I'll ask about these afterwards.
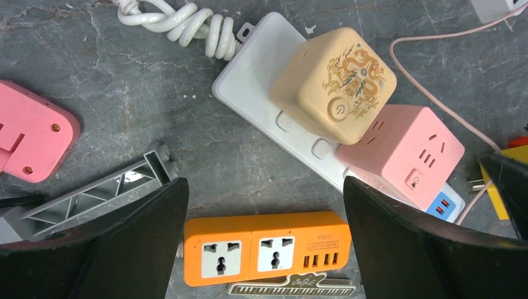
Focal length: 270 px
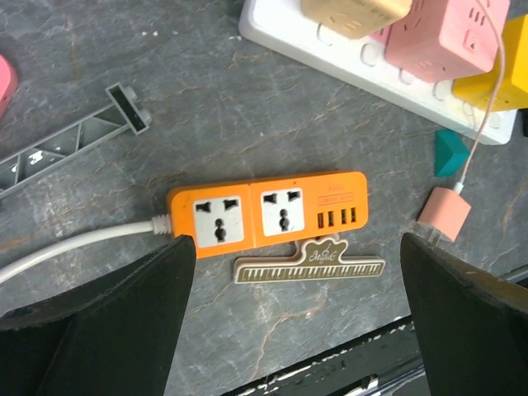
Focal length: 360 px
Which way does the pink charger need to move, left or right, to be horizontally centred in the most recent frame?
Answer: Left.
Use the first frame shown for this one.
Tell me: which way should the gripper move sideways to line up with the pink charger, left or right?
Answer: Left.
